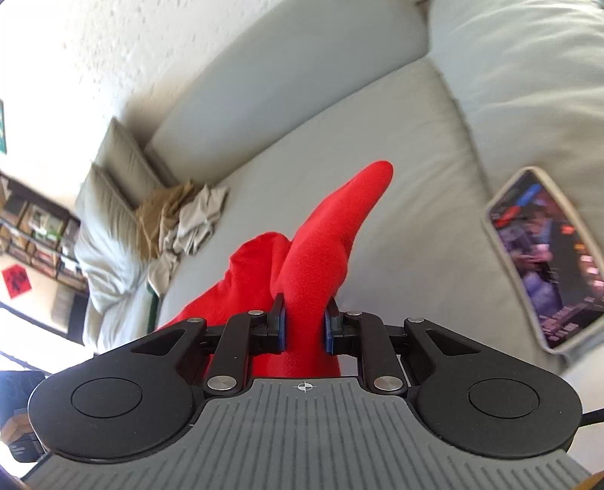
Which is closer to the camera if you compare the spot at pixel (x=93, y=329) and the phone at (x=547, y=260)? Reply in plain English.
Going with the phone at (x=547, y=260).

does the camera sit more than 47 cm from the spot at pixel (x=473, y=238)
no

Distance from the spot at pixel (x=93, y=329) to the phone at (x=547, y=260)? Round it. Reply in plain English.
Close to 183 cm.

